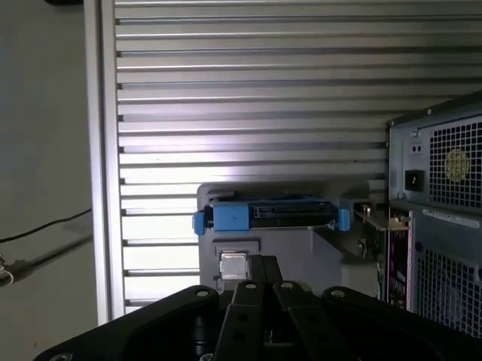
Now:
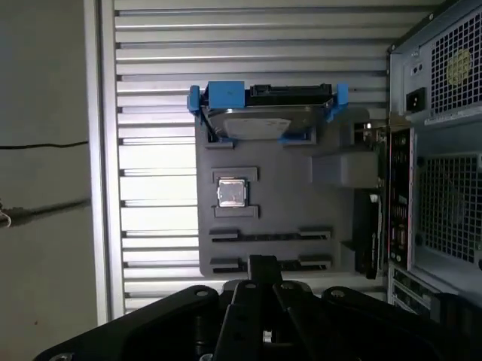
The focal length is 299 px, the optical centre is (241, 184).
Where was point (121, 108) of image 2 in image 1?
[123, 180]
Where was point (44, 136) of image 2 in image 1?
[43, 158]
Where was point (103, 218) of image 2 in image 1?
[106, 288]
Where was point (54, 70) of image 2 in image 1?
[52, 92]
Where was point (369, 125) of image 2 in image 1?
[368, 210]
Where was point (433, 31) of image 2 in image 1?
[432, 120]
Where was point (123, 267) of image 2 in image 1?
hidden
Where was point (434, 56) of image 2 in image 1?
[432, 144]
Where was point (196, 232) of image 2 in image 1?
hidden
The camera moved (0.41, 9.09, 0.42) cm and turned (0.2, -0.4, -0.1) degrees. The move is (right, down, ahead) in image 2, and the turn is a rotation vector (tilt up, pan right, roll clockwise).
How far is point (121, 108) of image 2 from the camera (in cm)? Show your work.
In image 1: (123, 180)
Lens distortion: small
Without the rotation = (123, 180) rotated by (-0.2, 0.4, 0.1) degrees = (125, 181)
Parallax in y = 181 - 108 = 73 px
Pixels from centre = 181 - 184 = -3 px
Depth = (focal length * move down - pixels from centre * move ahead) / parallax = (299 * 9.09 - (-3) * 0.42) / 73 = (2717.91 - (-1.26)) / 73 = 2719.17 / 73 = 37.2 cm
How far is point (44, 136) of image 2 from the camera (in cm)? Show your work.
In image 1: (43, 158)
Lens distortion: small
Without the rotation = (43, 158) rotated by (-0.2, 0.4, 0.1) degrees = (46, 159)
Parallax in y = 159 - 136 = 23 px
Pixels from centre = 159 - 184 = -25 px
Depth = (focal length * move down - pixels from centre * move ahead) / parallax = (299 * 9.09 - (-25) * 0.42) / 23 = (2717.91 - (-10.5)) / 23 = 2728.41 / 23 = 118.6 cm
